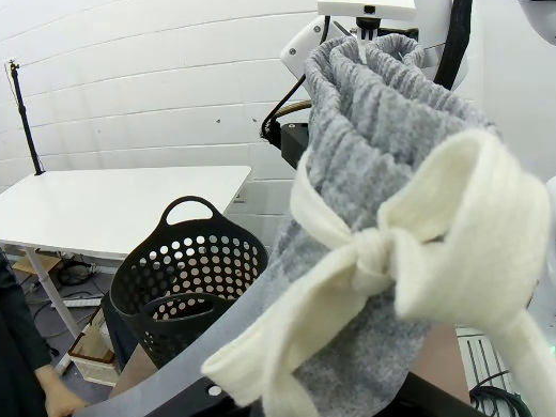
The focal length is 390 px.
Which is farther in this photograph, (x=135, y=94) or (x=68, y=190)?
(x=135, y=94)

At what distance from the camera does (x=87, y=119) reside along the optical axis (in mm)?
1814

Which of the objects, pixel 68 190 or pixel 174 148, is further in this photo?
pixel 174 148

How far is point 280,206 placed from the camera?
6.161ft

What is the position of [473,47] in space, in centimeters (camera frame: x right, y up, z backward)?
(81.1, 66.0, -136.0)

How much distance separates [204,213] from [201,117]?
0.77 m

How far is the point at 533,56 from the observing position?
1312 mm

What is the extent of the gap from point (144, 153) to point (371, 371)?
1.93 meters

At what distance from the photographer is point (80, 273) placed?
7.265 feet

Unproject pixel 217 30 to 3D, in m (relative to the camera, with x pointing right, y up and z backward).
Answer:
(-0.254, 0.765, -1.527)

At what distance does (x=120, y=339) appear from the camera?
3.912 feet

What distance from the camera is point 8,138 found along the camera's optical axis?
76.04 inches

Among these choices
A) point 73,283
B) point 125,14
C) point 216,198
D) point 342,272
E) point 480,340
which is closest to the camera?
point 342,272

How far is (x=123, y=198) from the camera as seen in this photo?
4.064 ft

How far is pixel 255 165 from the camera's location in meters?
1.78

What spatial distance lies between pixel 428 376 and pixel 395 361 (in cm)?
57.4

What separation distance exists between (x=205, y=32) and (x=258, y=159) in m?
0.62
